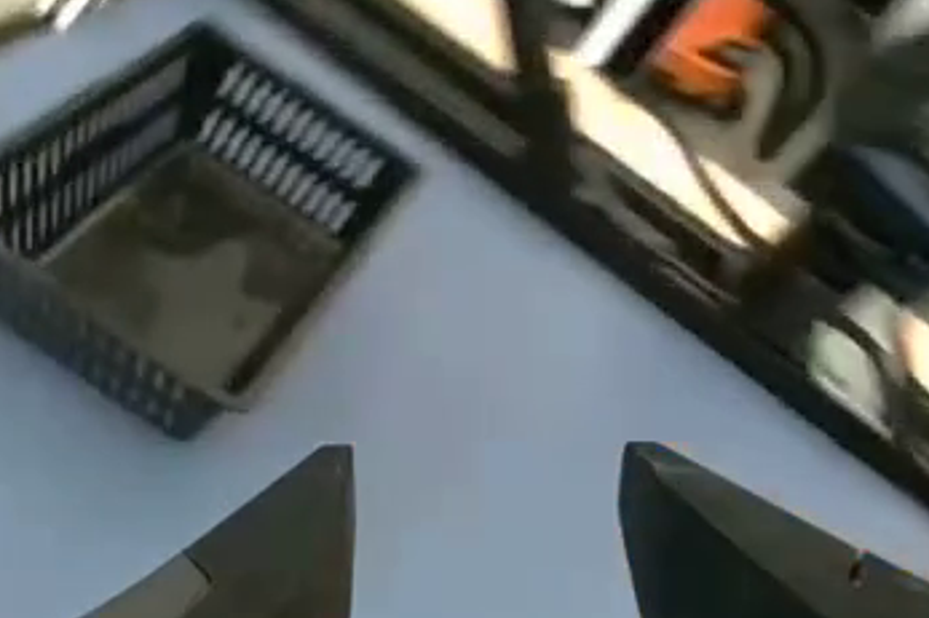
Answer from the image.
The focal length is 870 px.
### check: width of the lone black basket < 2 inches?
No

### Tell me the distance between the camera and the lone black basket.
Roughly 13.6 inches

